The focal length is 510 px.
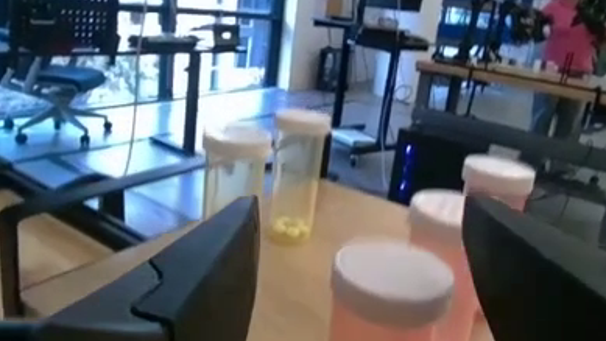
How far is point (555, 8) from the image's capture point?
2.97 meters

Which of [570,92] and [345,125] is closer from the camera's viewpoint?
[570,92]

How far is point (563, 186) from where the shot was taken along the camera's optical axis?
2.89 metres

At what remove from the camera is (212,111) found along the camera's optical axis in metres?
4.08

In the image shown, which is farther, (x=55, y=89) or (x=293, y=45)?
(x=293, y=45)

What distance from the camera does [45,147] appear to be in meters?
3.14

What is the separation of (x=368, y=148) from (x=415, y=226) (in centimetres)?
338.8

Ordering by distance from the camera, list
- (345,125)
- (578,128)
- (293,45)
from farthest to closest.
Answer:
(293,45), (345,125), (578,128)

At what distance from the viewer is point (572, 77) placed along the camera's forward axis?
267.1 cm

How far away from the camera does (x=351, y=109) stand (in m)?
4.28

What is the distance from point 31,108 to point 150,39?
1403 millimetres

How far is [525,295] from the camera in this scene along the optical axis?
0.08 m

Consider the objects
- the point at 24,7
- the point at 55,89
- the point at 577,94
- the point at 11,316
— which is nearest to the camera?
the point at 11,316

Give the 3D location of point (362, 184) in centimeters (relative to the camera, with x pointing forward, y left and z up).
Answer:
(312.1, -36.9, -8.1)

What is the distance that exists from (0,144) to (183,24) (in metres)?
1.82

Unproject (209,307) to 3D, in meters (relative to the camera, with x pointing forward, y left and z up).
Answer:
(0.074, 0.013, -0.019)

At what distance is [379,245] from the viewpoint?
0.12 meters

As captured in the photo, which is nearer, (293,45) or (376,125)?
(376,125)

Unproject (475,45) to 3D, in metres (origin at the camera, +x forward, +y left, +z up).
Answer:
(3.263, -1.155, 0.831)

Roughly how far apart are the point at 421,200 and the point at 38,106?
3832mm

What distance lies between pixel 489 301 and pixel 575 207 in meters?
3.35

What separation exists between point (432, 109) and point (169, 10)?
2413 millimetres

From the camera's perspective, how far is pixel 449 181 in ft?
8.74
